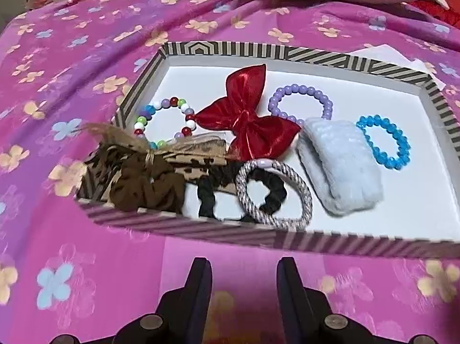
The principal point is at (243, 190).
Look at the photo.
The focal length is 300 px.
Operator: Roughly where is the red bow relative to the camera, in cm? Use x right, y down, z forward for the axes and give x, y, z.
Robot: (0.0, -6.4, 25.7)
